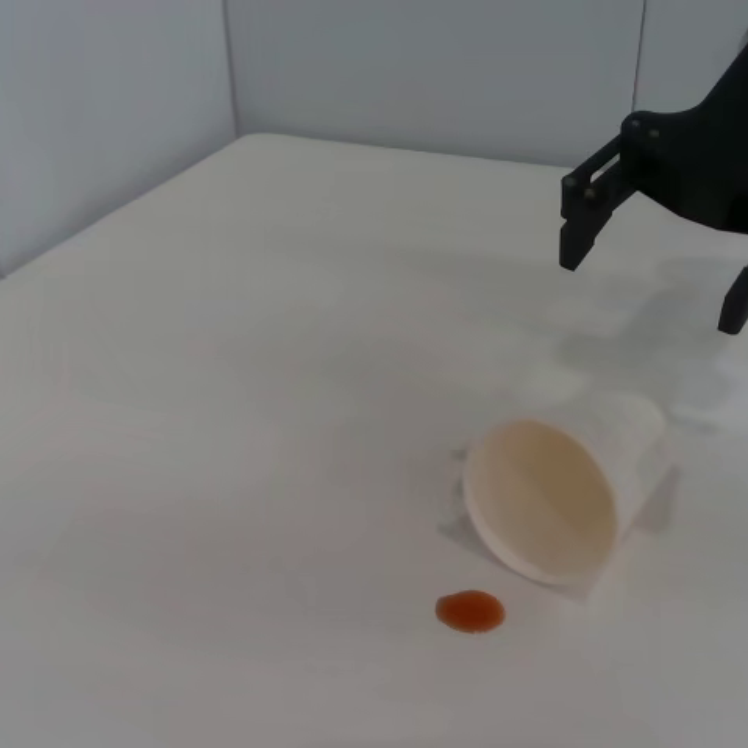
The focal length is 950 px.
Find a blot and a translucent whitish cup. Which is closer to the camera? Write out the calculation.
Blot: at (469, 609), depth ≈ 38.0 cm
Translucent whitish cup: at (558, 483), depth ≈ 42.9 cm
Comparison: 38.0 < 42.9
Closer: blot
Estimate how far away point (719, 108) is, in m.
0.421
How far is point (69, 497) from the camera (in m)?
0.428
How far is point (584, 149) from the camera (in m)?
0.898
